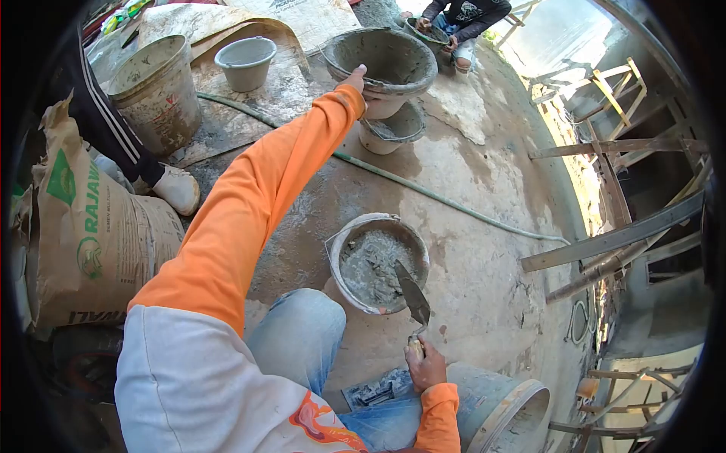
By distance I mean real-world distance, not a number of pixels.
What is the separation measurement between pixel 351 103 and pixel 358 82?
0.188 feet

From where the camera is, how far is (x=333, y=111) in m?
0.321

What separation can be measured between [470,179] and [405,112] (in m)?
0.427

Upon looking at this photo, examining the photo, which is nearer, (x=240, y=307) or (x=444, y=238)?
(x=240, y=307)

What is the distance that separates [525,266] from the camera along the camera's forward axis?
36.21 inches

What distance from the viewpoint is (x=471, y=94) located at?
1.222 m

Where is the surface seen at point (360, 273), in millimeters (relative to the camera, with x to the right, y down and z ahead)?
(-16, 106, 597)

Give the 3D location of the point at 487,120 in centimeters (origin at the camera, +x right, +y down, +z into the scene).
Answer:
(75.2, -69.9, 117.9)

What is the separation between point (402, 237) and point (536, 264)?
28.97 inches

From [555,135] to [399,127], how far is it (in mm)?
2178

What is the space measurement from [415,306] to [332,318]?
0.233 m

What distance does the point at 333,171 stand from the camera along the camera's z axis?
2.509 ft

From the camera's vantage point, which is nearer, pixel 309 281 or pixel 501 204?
pixel 309 281

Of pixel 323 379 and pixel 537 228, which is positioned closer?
pixel 323 379

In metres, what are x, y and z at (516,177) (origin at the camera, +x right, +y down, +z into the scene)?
(0.864, -0.321, 1.106)

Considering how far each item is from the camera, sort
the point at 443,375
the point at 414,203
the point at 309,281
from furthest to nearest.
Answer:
the point at 414,203, the point at 309,281, the point at 443,375

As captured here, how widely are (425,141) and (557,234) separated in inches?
43.03

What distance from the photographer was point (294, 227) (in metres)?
0.681

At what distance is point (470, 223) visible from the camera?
0.901m

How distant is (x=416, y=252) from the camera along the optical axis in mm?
620

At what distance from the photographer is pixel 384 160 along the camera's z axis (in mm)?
842

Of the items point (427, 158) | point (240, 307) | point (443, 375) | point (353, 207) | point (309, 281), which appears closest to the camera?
point (240, 307)

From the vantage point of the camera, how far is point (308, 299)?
1.113ft
